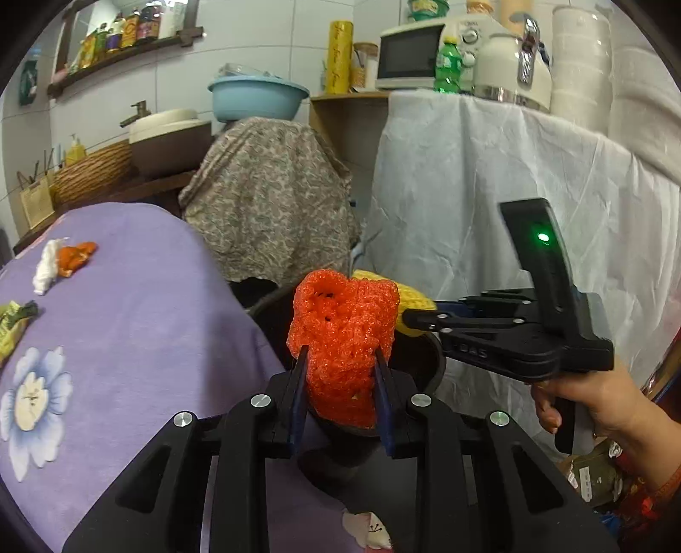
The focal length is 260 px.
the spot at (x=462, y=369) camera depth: 523 mm
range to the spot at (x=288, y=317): 483 mm
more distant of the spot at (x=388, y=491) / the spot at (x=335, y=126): the spot at (x=335, y=126)
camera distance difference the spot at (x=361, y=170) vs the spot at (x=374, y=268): 353 mm
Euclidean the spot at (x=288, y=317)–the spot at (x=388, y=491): 540 mm
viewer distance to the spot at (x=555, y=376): 107 mm
